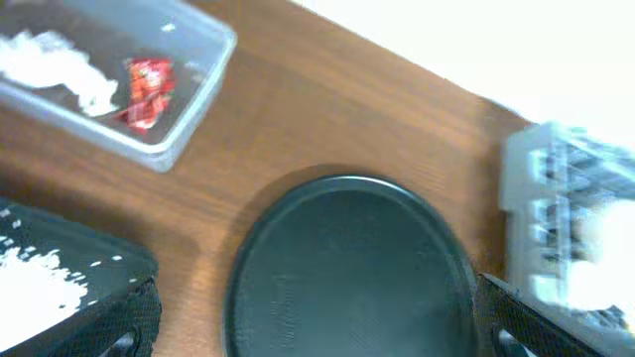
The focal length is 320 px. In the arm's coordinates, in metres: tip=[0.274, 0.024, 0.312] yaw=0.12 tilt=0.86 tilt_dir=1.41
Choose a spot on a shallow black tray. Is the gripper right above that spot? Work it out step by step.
Shallow black tray: pixel (60, 233)
Spot straight below the gripper: (233, 298)
Offset right in the image ≈ -0.190 m
Offset up in the image ≈ 0.063 m
Image right, in the arm's axes = (cos(yaw), sin(yaw)) = (cos(0.12), sin(0.12)) = (0.993, 0.120)
Image up, in the arm's axes = (-sin(yaw), cos(yaw)) = (-0.120, 0.993)
Move = offset right × image right + offset up × image up = -0.190 × (0.993, 0.120) + 0.063 × (-0.120, 0.993) = (-0.196, 0.040) m
Goal = tip + move = (0.274, 0.024) + (-0.196, 0.040) = (0.078, 0.064) m
Length of the move = √((-0.196)² + 0.040²) = 0.200 m
Lined up (within 0.02 m)? 0.200 ≥ 0.02, so no
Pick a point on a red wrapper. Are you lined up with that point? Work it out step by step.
Red wrapper: pixel (147, 84)
Spot straight below the gripper: (233, 298)
Offset right in the image ≈ -0.134 m
Offset up in the image ≈ 0.253 m
Image right, in the arm's axes = (cos(yaw), sin(yaw)) = (cos(0.12), sin(0.12)) = (0.993, 0.120)
Image up, in the arm's axes = (-sin(yaw), cos(yaw)) = (-0.120, 0.993)
Move = offset right × image right + offset up × image up = -0.134 × (0.993, 0.120) + 0.253 × (-0.120, 0.993) = (-0.163, 0.235) m
Goal = tip + move = (0.274, 0.024) + (-0.163, 0.235) = (0.111, 0.259) m
Length of the move = √((-0.163)² + 0.235²) = 0.286 m
Lined up (within 0.02 m)? 0.286 ≥ 0.02, so no
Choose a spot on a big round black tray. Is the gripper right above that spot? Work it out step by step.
Big round black tray: pixel (346, 268)
Spot straight below the gripper: (233, 298)
Offset right in the image ≈ 0.146 m
Offset up in the image ≈ 0.041 m
Image right, in the arm's axes = (cos(yaw), sin(yaw)) = (cos(0.12), sin(0.12)) = (0.993, 0.120)
Image up, in the arm's axes = (-sin(yaw), cos(yaw)) = (-0.120, 0.993)
Move = offset right × image right + offset up × image up = 0.146 × (0.993, 0.120) + 0.041 × (-0.120, 0.993) = (0.140, 0.058) m
Goal = tip + move = (0.274, 0.024) + (0.140, 0.058) = (0.414, 0.082) m
Length of the move = √(0.140² + 0.058²) = 0.152 m
Lined up (within 0.02 m)? 0.152 ≥ 0.02, so no
